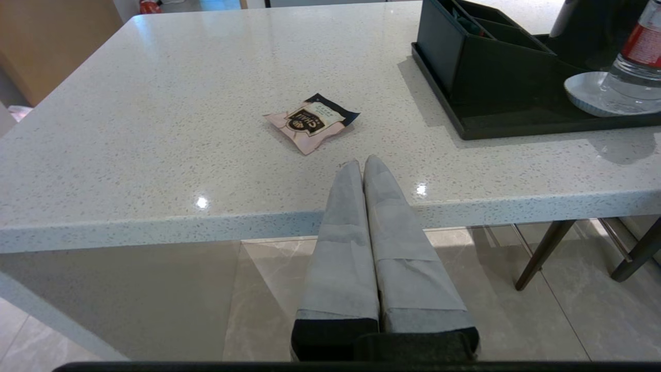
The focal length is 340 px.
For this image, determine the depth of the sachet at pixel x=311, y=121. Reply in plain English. Roughly 39.2 centimeters.
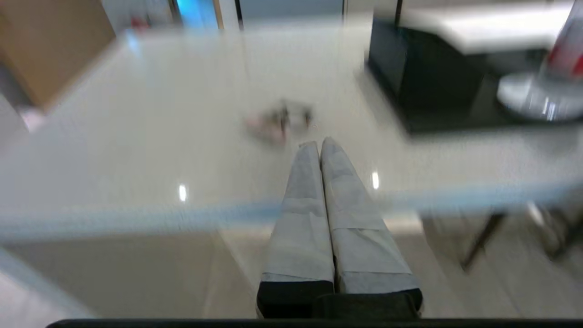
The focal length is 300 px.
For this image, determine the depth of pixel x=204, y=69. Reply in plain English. Roughly 57.5 centimeters.
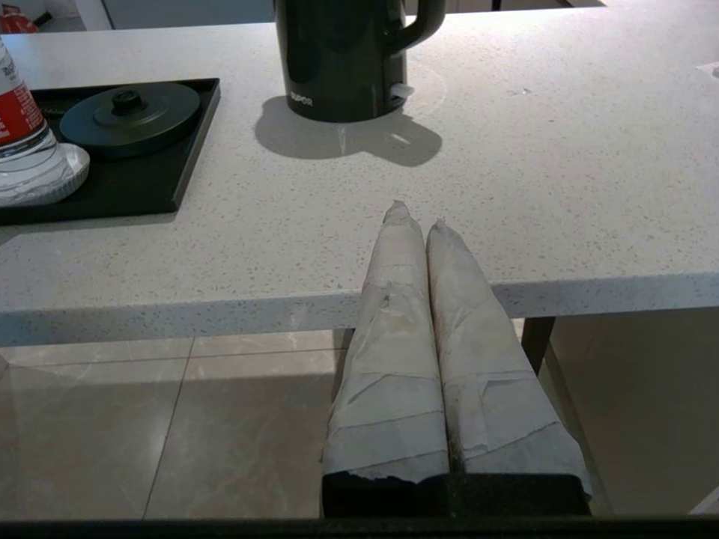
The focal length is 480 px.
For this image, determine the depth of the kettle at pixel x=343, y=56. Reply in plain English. Roughly 45.7 centimeters.
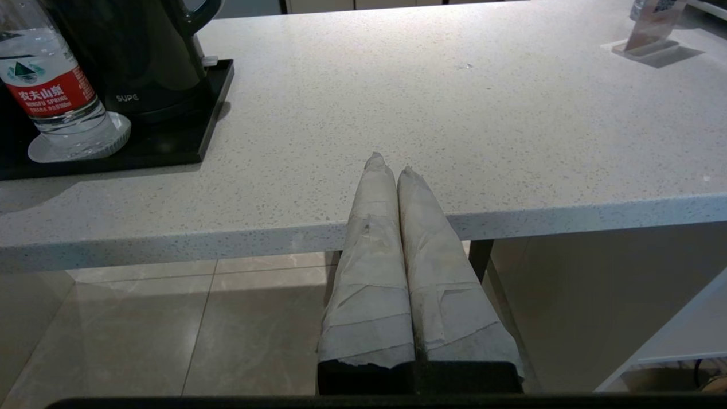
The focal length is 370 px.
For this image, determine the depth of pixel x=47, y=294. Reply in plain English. Roughly 121.1 centimeters.
